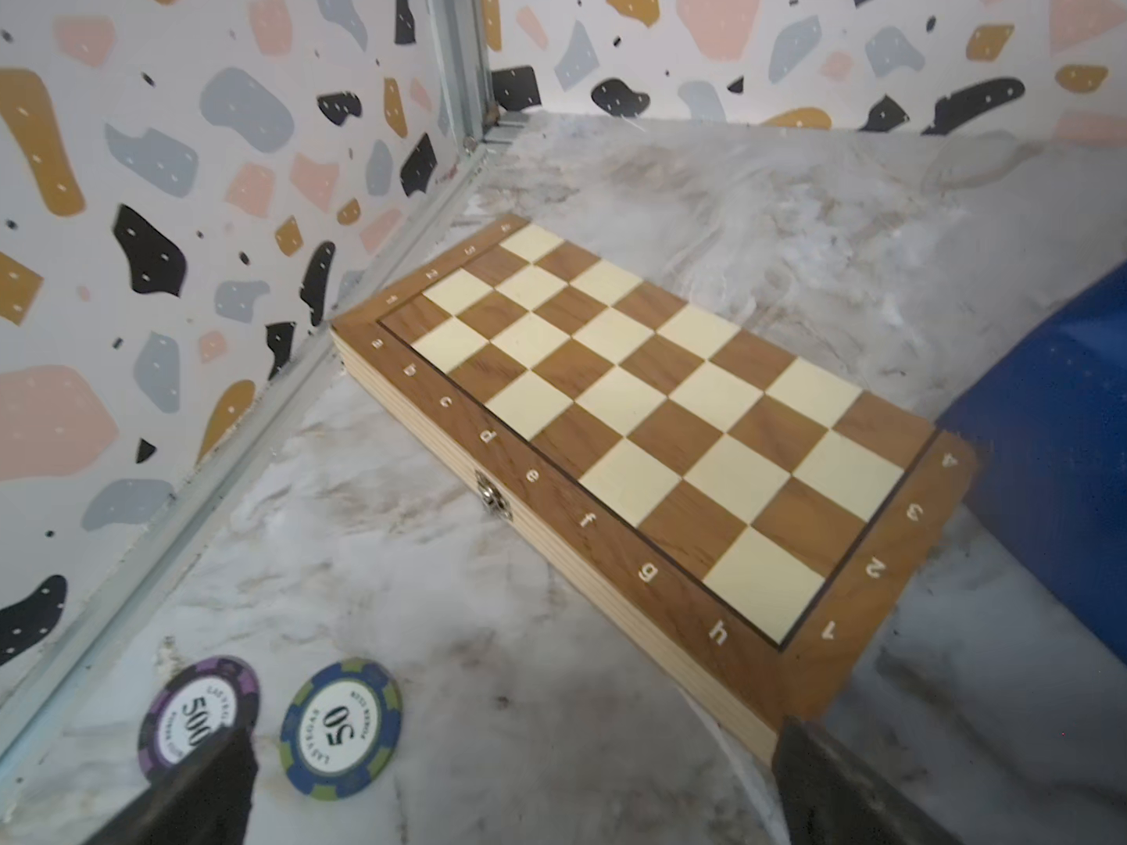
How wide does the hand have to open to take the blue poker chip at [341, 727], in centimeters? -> Approx. 4.1 centimeters.
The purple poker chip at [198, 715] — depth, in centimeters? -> Approx. 18.1 centimeters.
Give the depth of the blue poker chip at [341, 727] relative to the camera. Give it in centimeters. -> Approx. 17.3 centimeters.
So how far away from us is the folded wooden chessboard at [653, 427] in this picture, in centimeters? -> Approx. 19.4 centimeters.
